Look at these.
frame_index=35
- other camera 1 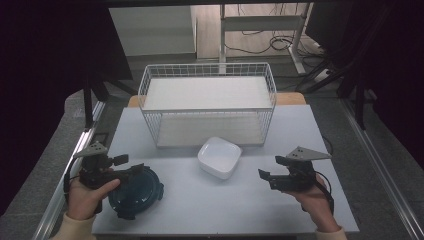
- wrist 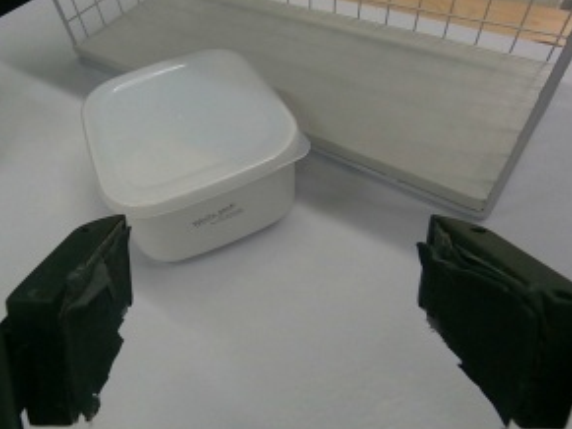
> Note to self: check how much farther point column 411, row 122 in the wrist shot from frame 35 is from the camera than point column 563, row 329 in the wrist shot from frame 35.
23.3 cm
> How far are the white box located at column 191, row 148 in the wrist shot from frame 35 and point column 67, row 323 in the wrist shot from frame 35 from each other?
17.5 cm
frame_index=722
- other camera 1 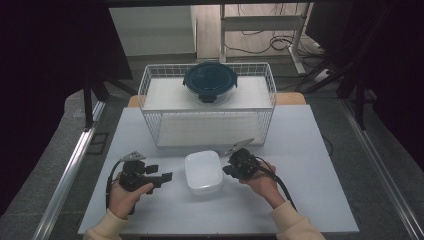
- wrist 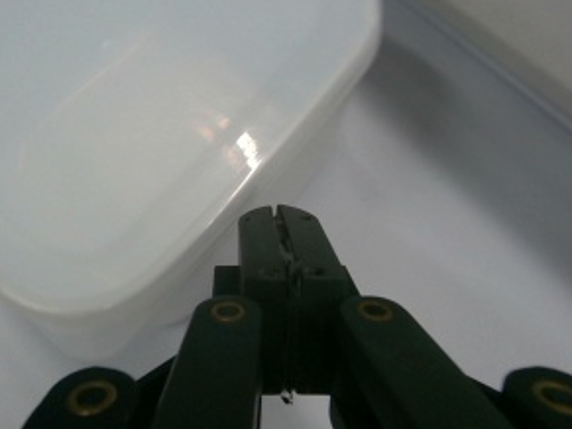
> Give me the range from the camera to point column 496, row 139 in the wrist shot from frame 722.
17.1 cm
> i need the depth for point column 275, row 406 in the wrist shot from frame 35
20.7 cm
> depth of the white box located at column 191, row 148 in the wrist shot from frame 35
22.9 cm
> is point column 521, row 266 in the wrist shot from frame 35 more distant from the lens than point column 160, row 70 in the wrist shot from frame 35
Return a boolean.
false
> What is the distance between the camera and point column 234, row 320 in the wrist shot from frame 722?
7.0 cm
